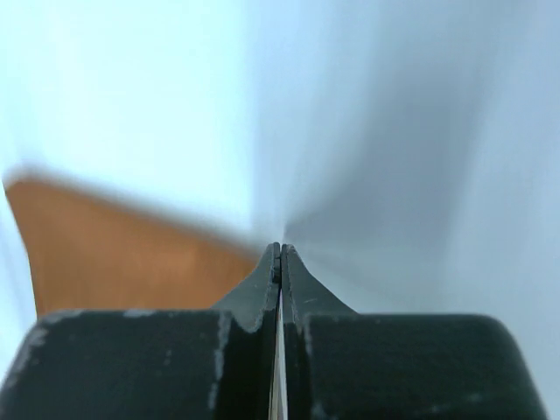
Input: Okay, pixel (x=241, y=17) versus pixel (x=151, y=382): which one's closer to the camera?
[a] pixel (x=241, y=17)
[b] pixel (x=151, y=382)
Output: b
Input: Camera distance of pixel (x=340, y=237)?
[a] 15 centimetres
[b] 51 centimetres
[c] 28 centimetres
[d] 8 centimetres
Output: a
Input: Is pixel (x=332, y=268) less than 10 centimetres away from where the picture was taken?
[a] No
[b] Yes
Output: a
